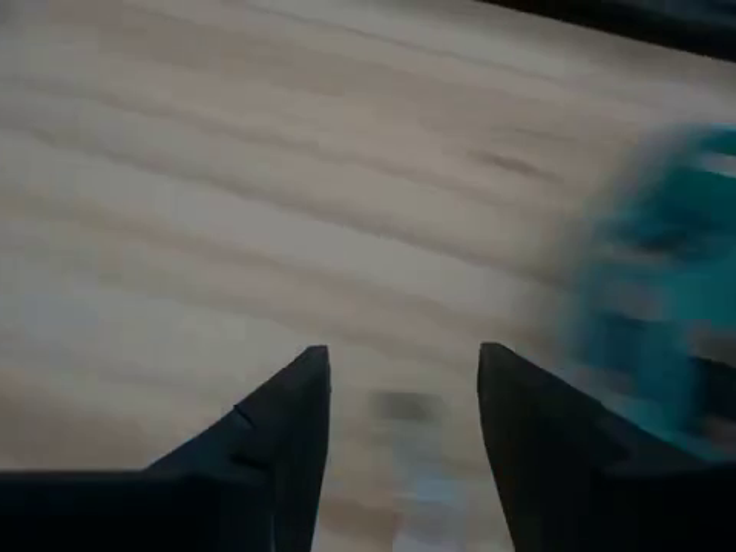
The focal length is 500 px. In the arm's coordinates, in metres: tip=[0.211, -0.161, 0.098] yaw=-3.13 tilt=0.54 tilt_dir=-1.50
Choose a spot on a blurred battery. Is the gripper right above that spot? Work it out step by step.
Blurred battery: at (407, 407)
Spot straight below the gripper: (380, 366)
Gap right in the picture ≈ 0.011 m
Gap up in the picture ≈ -0.017 m
Picture right, in the arm's axes = (cos(yaw), sin(yaw)) = (cos(-3.13), sin(-3.13)) = (-1.000, -0.012)
Picture up, in the arm's axes = (-sin(yaw), cos(yaw)) = (0.012, -1.000)
Move = gap right × picture right + gap up × picture up = 0.011 × (-1.000, -0.012) + (-0.017) × (0.012, -1.000) = (-0.011, 0.017) m
Goal = tip + move = (0.211, -0.161) + (-0.011, 0.017) = (0.200, -0.144) m
Length of the move = √((-0.011)² + 0.017²) = 0.02025 m
Lined up (within 0.02 m)? 0.02025 ≥ 0.02, so no
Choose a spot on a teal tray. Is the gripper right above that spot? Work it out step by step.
Teal tray: at (696, 338)
Spot straight below the gripper: (380, 366)
Gap right in the picture ≈ 0.136 m
Gap up in the picture ≈ 0.011 m
Picture right, in the arm's axes = (cos(yaw), sin(yaw)) = (cos(-3.13), sin(-3.13)) = (-1.000, -0.012)
Picture up, in the arm's axes = (-sin(yaw), cos(yaw)) = (0.012, -1.000)
Move = gap right × picture right + gap up × picture up = 0.136 × (-1.000, -0.012) + 0.011 × (0.012, -1.000) = (-0.136, -0.013) m
Goal = tip + move = (0.211, -0.161) + (-0.136, -0.013) = (0.075, -0.174) m
Length of the move = √((-0.136)² + (-0.013)²) = 0.137 m
Lined up (within 0.02 m)? 0.137 ≥ 0.02, so no
